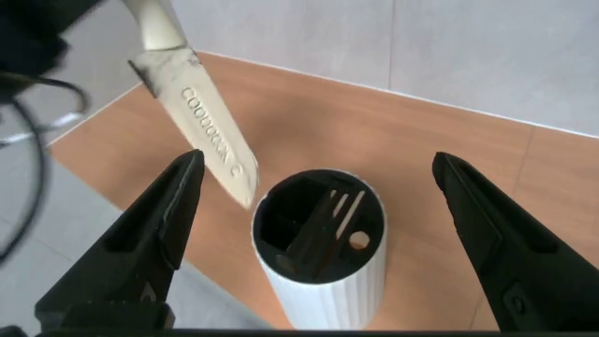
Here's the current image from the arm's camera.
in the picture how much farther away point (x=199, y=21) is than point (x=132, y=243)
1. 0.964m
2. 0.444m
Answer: 1
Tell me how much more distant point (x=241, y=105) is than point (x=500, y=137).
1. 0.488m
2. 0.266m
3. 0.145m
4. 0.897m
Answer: 2
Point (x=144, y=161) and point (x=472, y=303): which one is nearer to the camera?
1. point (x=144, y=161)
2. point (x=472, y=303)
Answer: 2
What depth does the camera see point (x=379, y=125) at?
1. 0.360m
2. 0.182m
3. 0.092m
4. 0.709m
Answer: 4
